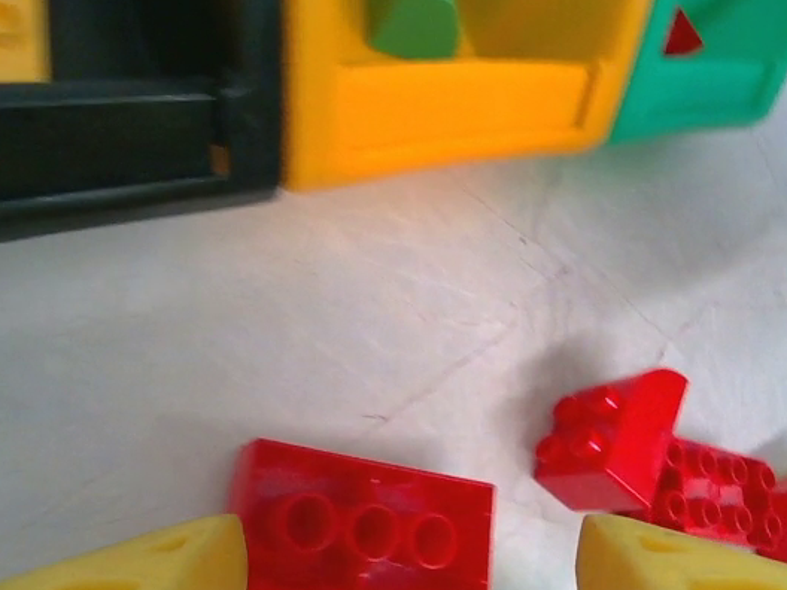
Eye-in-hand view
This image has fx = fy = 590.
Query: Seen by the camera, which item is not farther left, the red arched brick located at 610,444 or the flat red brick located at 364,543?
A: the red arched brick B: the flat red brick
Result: A
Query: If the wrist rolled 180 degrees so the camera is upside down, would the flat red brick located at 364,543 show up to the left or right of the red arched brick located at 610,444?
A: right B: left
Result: A
